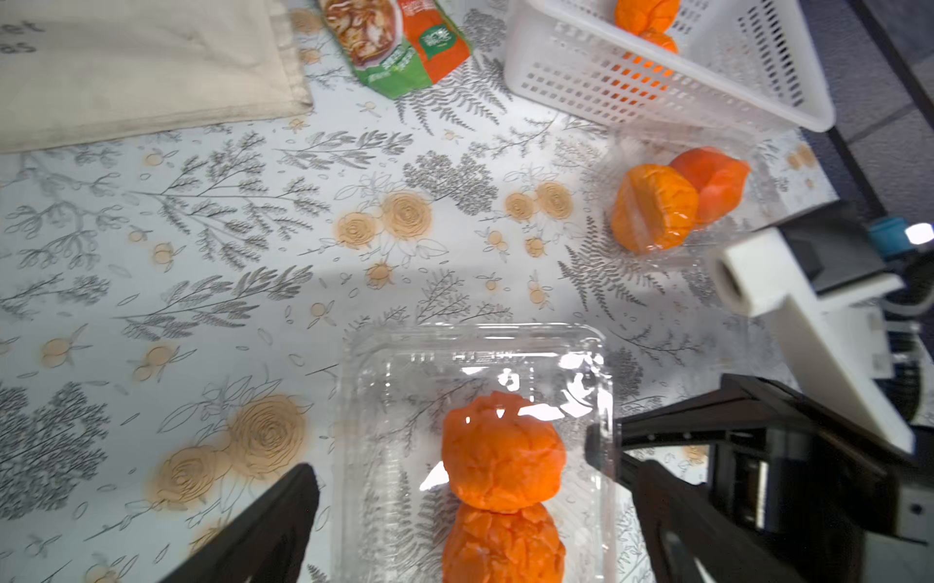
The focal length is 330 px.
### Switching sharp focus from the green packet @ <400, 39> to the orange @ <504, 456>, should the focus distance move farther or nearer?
Nearer

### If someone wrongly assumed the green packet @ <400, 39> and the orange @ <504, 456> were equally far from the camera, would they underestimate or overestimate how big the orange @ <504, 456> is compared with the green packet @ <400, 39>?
Overestimate

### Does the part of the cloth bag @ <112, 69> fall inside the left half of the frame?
Yes

